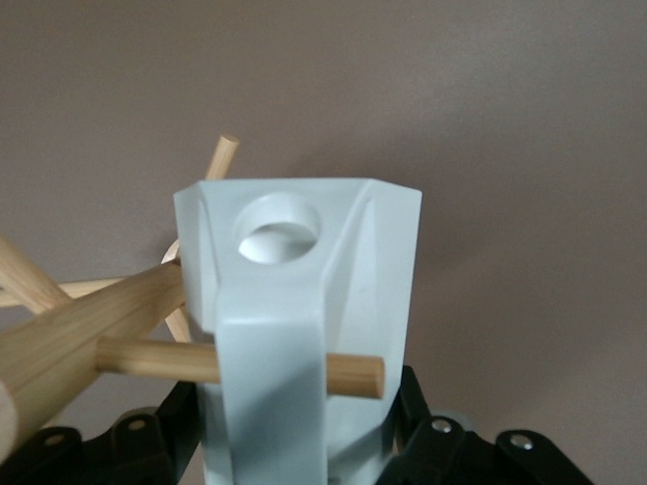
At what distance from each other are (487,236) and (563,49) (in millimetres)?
194

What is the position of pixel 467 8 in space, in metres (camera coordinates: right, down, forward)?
(0.134, -0.217, 0.372)

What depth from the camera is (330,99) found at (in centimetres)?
36.4

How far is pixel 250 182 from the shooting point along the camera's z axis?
0.141m

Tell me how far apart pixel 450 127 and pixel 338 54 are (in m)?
0.123

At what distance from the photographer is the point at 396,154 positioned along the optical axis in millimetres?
374

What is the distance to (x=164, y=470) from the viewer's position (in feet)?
0.283

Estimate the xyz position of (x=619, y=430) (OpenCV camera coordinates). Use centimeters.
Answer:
(31.0, 19.7, 41.6)

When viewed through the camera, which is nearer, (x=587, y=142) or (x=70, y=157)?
(x=70, y=157)

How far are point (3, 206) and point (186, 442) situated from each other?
0.328 metres

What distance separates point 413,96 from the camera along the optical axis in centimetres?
37.2

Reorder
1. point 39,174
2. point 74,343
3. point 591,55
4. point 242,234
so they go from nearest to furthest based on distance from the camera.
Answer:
point 74,343, point 242,234, point 39,174, point 591,55

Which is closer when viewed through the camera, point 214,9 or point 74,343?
point 74,343

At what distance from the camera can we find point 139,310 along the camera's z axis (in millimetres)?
145

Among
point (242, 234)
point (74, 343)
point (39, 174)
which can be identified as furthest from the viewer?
point (39, 174)

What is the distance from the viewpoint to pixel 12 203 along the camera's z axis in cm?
34.2

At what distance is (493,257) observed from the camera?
0.389 metres

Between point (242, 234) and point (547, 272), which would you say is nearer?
point (242, 234)

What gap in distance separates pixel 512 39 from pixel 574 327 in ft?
0.949

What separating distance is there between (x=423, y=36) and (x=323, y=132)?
129mm

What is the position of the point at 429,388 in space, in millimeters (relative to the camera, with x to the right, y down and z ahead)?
(104, 143, 391)

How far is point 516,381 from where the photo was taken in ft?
1.313

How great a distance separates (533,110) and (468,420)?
1.006 feet
